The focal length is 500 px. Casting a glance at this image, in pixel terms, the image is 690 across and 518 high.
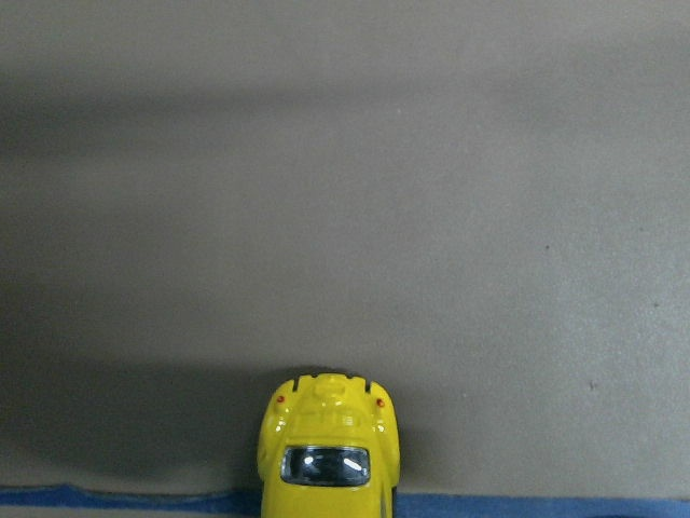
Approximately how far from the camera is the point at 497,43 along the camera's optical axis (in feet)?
0.581

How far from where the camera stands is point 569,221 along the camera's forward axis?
178 millimetres

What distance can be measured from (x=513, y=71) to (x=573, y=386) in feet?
0.377

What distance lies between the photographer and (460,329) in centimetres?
18.1

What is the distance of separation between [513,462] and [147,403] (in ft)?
0.449

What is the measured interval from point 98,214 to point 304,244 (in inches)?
3.06

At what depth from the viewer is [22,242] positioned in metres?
0.187

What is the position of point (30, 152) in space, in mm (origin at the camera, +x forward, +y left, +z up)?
(186, 118, 39)

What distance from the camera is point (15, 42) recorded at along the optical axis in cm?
18.5

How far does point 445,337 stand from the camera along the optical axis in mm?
181

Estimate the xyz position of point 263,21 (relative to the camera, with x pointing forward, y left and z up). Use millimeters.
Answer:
(181, 30, 86)

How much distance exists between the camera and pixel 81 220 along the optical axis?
18.6 centimetres

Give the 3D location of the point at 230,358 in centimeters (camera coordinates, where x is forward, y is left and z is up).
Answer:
(18.5, 4.3, -3.8)

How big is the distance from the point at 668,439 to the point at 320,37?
191 millimetres

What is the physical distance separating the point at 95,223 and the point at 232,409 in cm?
8.6

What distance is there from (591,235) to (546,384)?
5.6cm

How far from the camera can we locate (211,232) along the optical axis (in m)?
0.184

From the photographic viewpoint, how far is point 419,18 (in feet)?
0.584
